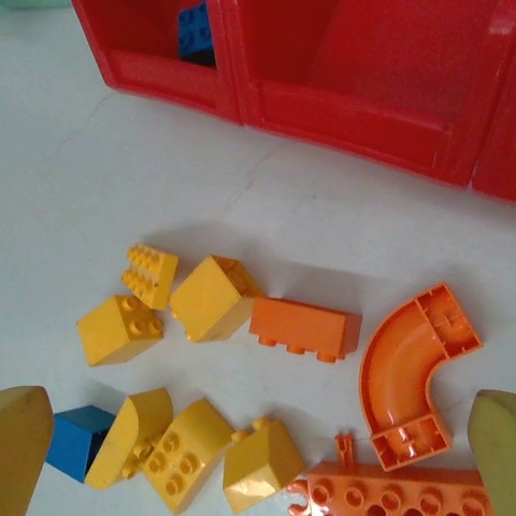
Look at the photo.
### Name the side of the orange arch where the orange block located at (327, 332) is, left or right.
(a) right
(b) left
(b)

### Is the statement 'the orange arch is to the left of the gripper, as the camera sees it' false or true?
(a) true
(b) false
(b)

